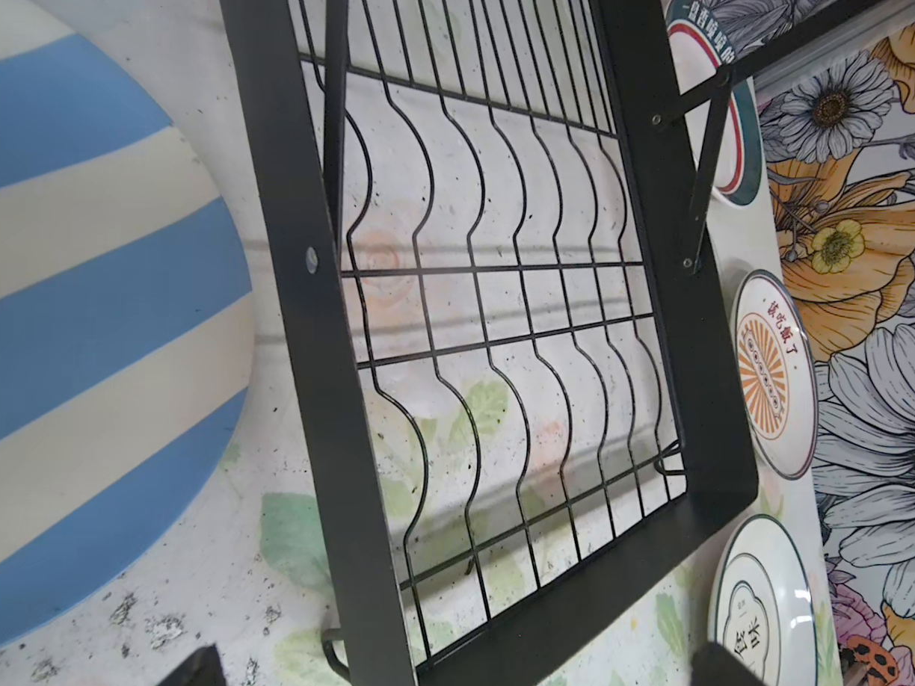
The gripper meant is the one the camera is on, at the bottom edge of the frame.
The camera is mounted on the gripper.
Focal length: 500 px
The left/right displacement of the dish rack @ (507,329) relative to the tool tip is 2.9 centimetres to the right.
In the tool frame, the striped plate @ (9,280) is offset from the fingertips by 14.4 centimetres to the left, 4.4 centimetres up and 10.0 centimetres forward.
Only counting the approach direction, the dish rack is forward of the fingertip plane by 21.7 centimetres.
